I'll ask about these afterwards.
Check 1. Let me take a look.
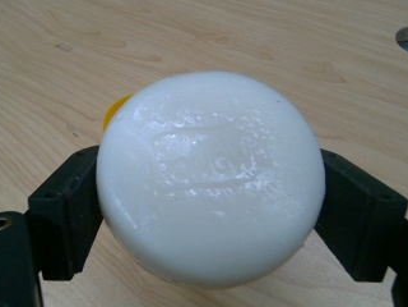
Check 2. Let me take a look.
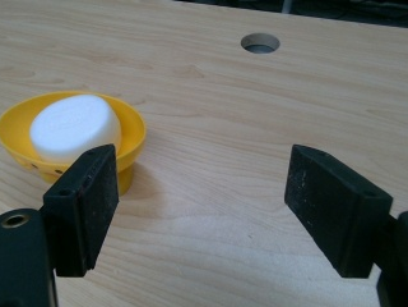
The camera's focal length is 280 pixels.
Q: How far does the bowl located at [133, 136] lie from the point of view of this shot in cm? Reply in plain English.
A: Looks like 21.3 cm.
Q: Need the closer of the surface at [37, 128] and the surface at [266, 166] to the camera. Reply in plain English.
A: Looks like the surface at [37, 128].
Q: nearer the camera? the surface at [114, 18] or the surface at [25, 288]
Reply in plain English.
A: The nearer one is the surface at [25, 288].
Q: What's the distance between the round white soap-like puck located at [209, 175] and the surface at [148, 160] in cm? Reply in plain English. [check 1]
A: 1.7 cm or so.
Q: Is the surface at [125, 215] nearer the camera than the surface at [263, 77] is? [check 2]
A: yes
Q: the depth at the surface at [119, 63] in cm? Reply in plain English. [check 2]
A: Around 35.1 cm.
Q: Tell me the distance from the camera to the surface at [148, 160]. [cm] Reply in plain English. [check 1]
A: The surface at [148, 160] sits about 7.2 cm away.
